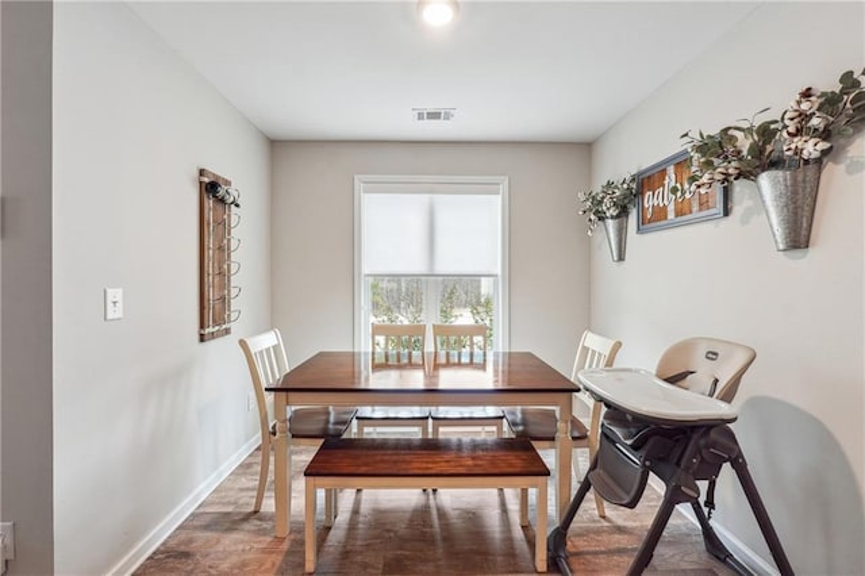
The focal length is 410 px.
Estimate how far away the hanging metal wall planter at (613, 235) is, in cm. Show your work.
Edges: (613, 216), (623, 261)
Actual size ≈ 34.4 cm
Size in the image = √((623 − 613)² + (261 − 216)²) = 46 px
Distance from the camera = focal length × actual size ÷ size in the image = 410 × 34.4 ÷ 46 = 306.6 cm
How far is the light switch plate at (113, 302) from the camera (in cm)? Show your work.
Edges: (113, 288), (114, 320)
Actual size ≈ 13.7 cm
Size in the image = √((114 − 113)² + (320 − 288)²) = 32 px
Distance from the camera = focal length × actual size ÷ size in the image = 410 × 13.7 ÷ 32 = 175.5 cm
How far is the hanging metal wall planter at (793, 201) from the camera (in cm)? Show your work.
Edges: (788, 168), (788, 251)
Actual size ≈ 31.9 cm
Size in the image = 251 − 168 = 83 px
Distance from the camera = focal length × actual size ÷ size in the image = 410 × 31.9 ÷ 83 = 157.6 cm
